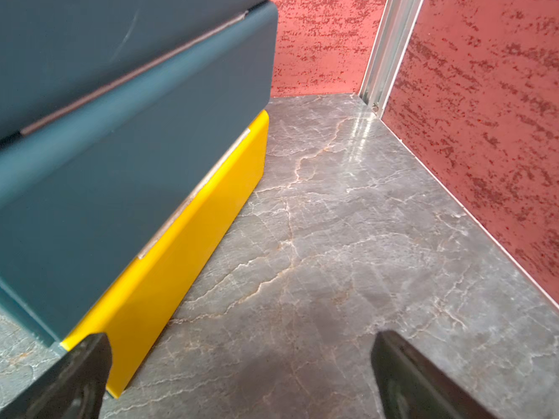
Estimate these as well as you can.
Point x=169, y=322 is at a depth of 18.9 centimeters.
Between point x=297, y=114 and point x=260, y=181, the one that comes first in depth is point x=260, y=181.
In the real scene, point x=297, y=114 and point x=213, y=413 are separated by 33.0 centimeters, point to point.
